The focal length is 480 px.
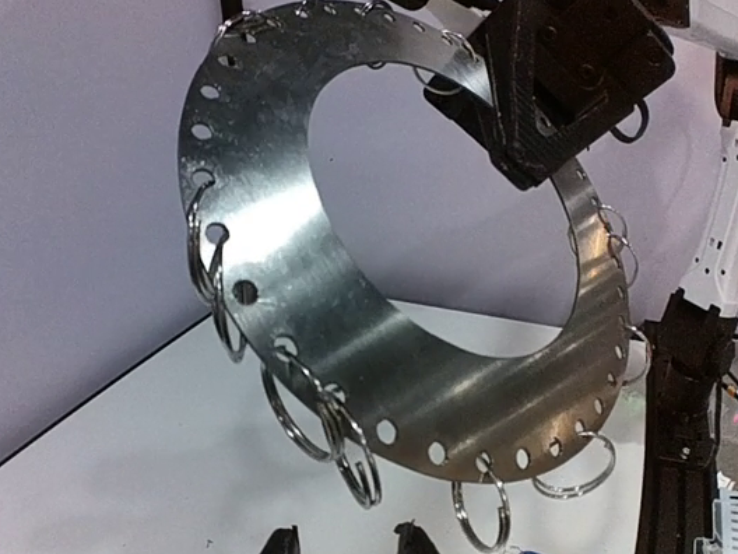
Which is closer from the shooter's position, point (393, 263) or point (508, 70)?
point (508, 70)

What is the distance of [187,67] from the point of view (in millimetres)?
717

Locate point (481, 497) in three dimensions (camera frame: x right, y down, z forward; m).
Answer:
(0.112, 0.211, 0.423)

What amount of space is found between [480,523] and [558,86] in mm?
376

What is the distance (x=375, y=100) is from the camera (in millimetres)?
744

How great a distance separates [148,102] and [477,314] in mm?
644

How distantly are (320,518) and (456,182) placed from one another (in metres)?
0.532

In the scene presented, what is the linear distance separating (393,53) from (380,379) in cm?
9.5

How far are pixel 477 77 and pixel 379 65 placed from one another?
39mm

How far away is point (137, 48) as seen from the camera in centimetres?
62.0

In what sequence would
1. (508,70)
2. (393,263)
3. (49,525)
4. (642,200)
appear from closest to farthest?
(508,70), (49,525), (642,200), (393,263)

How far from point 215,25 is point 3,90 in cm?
41.6

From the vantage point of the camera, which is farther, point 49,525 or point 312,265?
point 49,525

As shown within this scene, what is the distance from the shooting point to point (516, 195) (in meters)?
0.707

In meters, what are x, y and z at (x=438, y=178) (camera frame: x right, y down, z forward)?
(0.111, -0.157, 0.754)

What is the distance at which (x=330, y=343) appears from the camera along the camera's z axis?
85mm

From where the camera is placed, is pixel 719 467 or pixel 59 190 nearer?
pixel 719 467

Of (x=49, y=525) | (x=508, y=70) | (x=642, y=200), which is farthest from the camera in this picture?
(x=642, y=200)

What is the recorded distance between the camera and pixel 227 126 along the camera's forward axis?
0.092 m

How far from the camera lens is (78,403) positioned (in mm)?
613

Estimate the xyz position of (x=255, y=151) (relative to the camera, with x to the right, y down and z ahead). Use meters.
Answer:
(-0.023, -0.025, 0.092)

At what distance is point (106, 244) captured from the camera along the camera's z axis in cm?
63.5

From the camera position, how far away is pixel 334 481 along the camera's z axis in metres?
0.458
